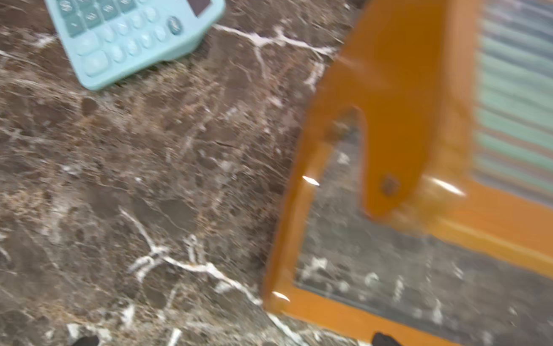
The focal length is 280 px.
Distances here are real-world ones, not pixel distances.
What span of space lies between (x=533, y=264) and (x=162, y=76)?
10.79 inches

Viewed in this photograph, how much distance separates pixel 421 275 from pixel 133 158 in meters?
0.27

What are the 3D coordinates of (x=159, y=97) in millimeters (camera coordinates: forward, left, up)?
(256, 111, 66)

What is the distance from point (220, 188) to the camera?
244 mm

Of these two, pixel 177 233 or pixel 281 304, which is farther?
pixel 177 233

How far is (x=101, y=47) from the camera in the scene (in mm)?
238

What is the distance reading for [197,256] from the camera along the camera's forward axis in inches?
8.75

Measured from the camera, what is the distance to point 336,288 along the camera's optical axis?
0.795 feet

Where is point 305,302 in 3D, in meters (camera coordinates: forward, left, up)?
(0.210, -0.020, -0.089)

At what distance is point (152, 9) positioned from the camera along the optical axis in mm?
253

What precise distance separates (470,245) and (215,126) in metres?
0.21

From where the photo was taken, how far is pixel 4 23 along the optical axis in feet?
0.79

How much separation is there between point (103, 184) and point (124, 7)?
0.15 metres

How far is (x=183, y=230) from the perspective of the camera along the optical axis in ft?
0.74

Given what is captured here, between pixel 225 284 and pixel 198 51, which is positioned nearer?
pixel 225 284

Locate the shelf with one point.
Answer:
[403, 69]

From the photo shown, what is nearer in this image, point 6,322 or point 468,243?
point 468,243

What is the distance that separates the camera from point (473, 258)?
28.3 cm
